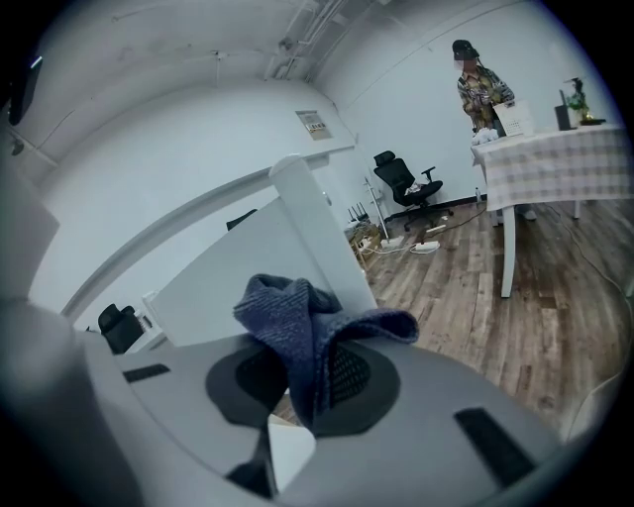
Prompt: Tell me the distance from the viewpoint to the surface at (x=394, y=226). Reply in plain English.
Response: 2.06 m from the camera.

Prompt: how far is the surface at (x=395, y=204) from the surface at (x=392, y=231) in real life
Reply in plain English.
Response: About 0.60 m, straight-line.

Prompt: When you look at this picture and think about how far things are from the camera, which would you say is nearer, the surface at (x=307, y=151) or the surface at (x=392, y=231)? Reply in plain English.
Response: The surface at (x=307, y=151).

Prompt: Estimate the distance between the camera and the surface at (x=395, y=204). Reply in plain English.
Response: 2.18 m from the camera.

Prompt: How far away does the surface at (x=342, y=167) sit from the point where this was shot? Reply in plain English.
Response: Around 2.05 m.

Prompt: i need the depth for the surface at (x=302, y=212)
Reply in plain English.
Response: 0.11 m.

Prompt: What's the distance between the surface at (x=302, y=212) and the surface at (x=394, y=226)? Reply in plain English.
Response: Straight line: 2.35 m.

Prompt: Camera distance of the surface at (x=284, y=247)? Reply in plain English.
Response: 0.11 m, roughly.

